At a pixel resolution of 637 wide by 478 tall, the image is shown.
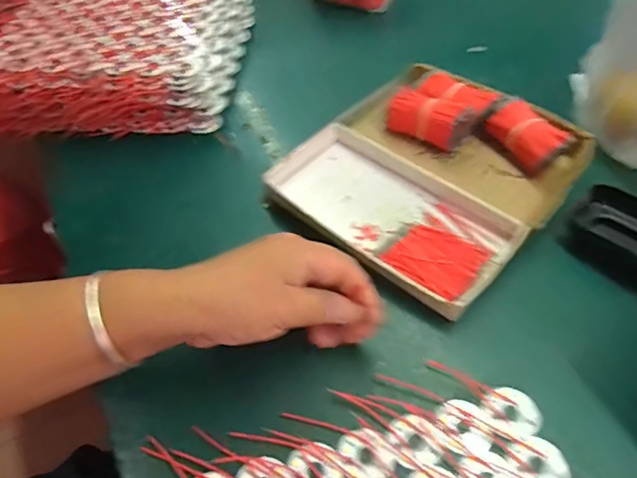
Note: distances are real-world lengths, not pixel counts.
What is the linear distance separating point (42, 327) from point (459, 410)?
25.0 centimetres

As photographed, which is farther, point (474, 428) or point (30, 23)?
point (30, 23)

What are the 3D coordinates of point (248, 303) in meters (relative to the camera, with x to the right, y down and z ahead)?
(-0.041, 0.037, 0.295)

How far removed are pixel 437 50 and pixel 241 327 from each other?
0.454 meters

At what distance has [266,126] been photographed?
49.3 cm

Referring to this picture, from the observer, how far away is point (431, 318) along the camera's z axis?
35.3 centimetres

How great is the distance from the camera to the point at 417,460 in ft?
0.979

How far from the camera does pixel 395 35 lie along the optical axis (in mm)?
608

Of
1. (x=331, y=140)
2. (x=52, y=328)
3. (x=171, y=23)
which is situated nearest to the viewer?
(x=52, y=328)

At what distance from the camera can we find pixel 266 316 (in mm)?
300

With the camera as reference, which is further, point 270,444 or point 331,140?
point 331,140

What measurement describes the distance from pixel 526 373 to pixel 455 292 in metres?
0.067

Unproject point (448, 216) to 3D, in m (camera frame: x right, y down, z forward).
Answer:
(0.104, -0.018, 0.408)

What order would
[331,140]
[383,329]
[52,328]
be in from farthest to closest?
[331,140]
[383,329]
[52,328]

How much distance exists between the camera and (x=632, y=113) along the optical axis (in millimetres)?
401

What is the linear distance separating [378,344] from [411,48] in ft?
1.349

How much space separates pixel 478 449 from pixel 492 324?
0.283 feet

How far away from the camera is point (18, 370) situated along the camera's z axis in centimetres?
28.7

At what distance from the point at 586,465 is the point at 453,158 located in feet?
0.813

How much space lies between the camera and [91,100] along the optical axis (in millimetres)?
461

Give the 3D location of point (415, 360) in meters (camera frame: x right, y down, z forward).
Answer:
(0.064, 0.080, 0.336)

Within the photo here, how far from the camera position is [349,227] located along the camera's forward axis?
1.326 feet

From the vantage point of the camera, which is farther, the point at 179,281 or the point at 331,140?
the point at 331,140
